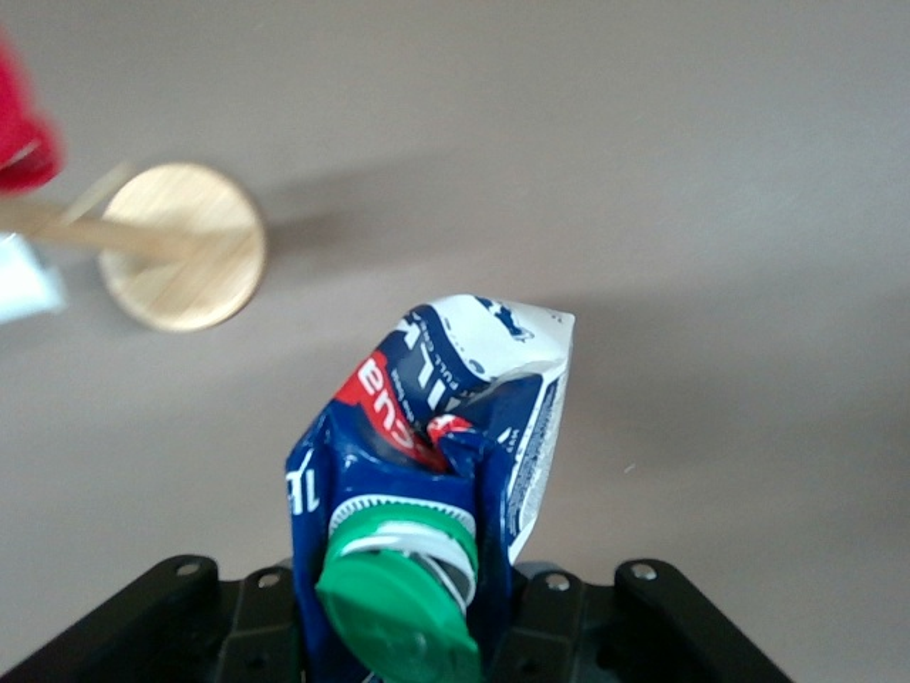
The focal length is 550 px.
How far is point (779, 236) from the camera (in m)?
0.415
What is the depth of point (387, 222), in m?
0.422
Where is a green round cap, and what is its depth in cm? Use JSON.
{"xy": [393, 615], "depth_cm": 9.5}
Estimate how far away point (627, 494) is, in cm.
43.5
